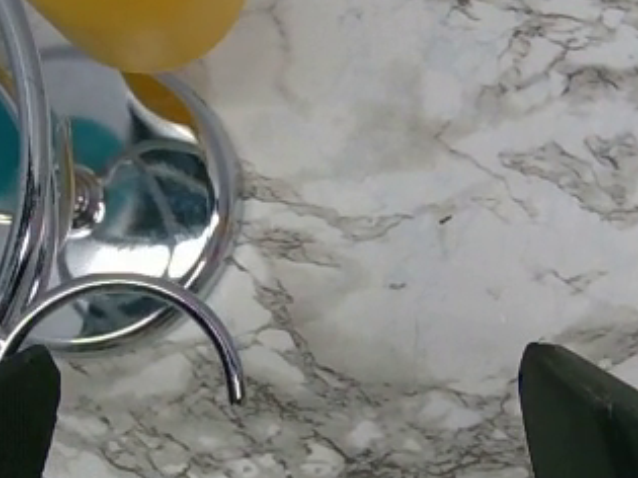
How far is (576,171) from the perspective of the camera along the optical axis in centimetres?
37.8

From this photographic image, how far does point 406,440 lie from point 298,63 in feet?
0.61

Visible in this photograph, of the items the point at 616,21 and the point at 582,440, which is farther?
the point at 616,21

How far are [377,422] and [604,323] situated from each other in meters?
0.12

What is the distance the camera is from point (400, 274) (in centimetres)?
37.8

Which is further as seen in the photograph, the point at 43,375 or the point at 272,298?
the point at 272,298

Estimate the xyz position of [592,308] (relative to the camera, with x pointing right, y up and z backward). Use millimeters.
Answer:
(130, -33, -374)

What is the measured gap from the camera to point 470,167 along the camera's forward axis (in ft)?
1.25

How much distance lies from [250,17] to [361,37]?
0.06 metres

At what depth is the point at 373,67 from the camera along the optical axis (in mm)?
384

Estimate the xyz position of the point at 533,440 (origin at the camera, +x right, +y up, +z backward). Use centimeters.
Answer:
(3.9, -3.7, -14.2)

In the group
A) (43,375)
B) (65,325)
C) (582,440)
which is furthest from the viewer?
(65,325)

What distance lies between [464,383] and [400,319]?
0.143 ft

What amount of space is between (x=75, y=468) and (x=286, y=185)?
0.17 metres

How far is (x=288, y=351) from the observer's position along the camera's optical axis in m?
0.38

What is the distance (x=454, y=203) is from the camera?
0.38 meters

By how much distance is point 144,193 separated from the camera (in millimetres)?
367

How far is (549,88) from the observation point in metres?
0.38

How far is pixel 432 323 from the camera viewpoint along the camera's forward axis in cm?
37.7

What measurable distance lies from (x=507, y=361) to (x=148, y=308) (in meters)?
0.17

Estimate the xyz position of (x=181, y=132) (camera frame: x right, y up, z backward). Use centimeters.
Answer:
(-6.4, 5.0, -37.4)

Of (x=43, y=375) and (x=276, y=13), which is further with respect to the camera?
(x=276, y=13)

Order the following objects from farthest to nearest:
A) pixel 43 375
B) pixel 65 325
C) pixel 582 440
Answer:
pixel 65 325, pixel 43 375, pixel 582 440
